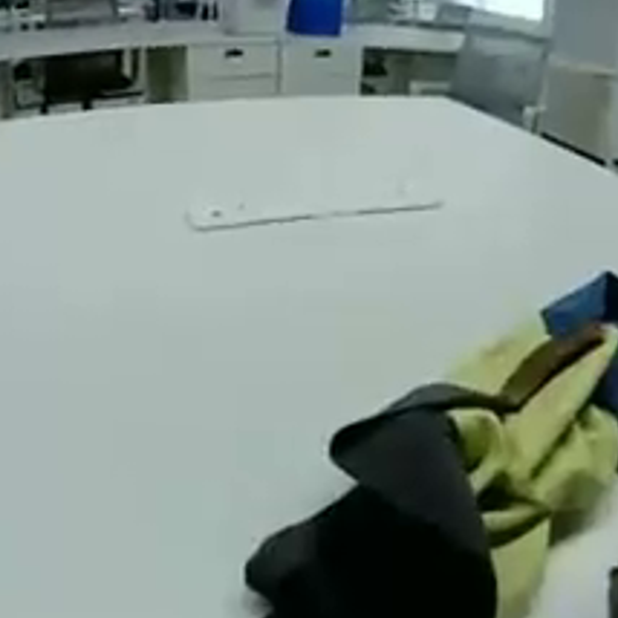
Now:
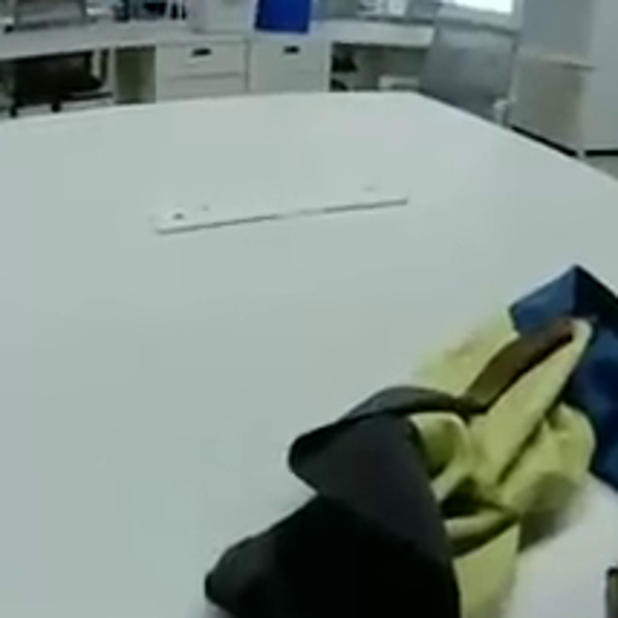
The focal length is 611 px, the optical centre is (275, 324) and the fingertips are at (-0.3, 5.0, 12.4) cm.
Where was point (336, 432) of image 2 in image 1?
[376, 426]
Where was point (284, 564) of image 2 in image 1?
[324, 553]
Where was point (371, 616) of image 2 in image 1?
[408, 605]
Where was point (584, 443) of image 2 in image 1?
[613, 443]
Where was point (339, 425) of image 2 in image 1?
[378, 419]
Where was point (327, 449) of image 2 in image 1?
[367, 441]
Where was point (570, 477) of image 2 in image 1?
[598, 477]
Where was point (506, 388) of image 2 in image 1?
[539, 388]
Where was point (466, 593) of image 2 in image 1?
[502, 584]
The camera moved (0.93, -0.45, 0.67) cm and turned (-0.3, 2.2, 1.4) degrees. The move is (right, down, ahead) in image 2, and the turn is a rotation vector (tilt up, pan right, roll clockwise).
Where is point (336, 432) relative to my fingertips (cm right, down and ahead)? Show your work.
Same point in image 1: (376, 426)
Lens distortion: small
With the camera's turn undone = (376, 426) rotated by (0.3, -2.2, -1.4) degrees = (354, 420)
Disparity in x = 354 - 336 = 18 px
Pixels from centre = 354 - 275 = 79 px
Depth = (focal length * move right - pixels from centre * move ahead) / disparity = (611 * 0.93 - 79 * 0.67) / 18 = (568.23 - 52.93) / 18 = 515.3 / 18 = 28.6 cm
Right of the camera: about 2.9 cm
Down from the camera: about 5.2 cm
From the fingertips = (right, down, depth) - fingertips = (2.9, 5.2, 28.6) - (-0.3, 5.0, 12.4) = (3.2, 0.2, 16.2) cm
Would closing now pinch that exact spot? no
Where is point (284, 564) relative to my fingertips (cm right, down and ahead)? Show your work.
Same point in image 1: (324, 553)
Lens distortion: too large to triangulate
Depth by eye: about 25.2 cm
Right of the camera: about 0.4 cm
Down from the camera: about 10.5 cm
From the fingertips = (right, down, depth) - fingertips = (0.4, 10.5, 25.2) - (-0.3, 5.0, 12.4) = (0.7, 5.5, 12.8) cm
Would closing now pinch that exact spot? no
